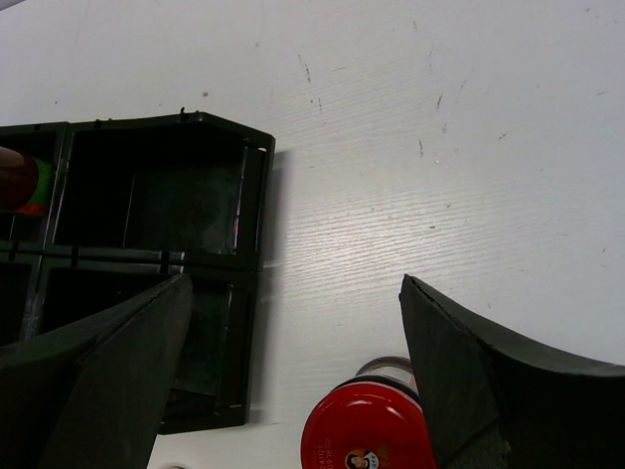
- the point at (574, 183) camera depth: 29.2 centimeters
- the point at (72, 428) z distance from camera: 7.5 centimeters
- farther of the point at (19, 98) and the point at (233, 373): The point at (19, 98)
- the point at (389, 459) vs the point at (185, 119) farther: The point at (185, 119)
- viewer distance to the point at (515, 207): 30.1 centimeters
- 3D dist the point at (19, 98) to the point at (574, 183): 61.8 centimeters
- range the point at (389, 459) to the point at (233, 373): 16.5 centimeters
